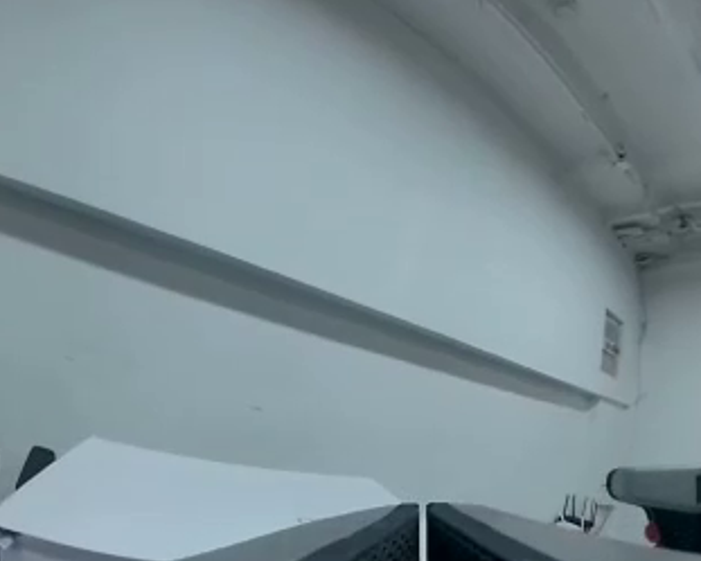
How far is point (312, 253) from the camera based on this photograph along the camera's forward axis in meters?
1.302

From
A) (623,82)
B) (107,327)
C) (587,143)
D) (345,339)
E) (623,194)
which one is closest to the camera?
(107,327)

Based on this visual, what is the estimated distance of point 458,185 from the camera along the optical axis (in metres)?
1.698

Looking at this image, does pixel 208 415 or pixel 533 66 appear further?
pixel 533 66

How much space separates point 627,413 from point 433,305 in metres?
2.600

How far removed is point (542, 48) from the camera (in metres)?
1.537

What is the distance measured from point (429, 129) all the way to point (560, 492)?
263.4 centimetres

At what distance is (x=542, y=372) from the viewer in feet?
5.890

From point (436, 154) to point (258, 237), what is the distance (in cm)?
98.9

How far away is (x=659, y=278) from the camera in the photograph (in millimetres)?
2562

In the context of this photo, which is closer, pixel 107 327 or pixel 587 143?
pixel 107 327

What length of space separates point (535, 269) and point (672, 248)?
6.569 feet

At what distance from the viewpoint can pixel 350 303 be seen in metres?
1.348

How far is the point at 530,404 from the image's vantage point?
6.236 ft

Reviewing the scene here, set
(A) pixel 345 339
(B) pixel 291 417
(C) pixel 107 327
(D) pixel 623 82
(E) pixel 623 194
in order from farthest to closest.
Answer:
(E) pixel 623 194
(D) pixel 623 82
(A) pixel 345 339
(B) pixel 291 417
(C) pixel 107 327

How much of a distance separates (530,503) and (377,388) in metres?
1.508

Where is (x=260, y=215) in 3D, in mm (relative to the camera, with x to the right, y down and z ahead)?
(-323, -236, 1243)

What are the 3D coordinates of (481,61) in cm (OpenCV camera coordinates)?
(71.6, -133.9, 181.8)

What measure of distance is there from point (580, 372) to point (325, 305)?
1.868 metres

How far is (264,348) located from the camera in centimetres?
131.0

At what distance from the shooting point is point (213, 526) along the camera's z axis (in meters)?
0.247

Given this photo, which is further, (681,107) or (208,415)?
(681,107)

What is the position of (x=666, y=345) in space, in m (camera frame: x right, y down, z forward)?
(2.900, 0.503, 2.290)
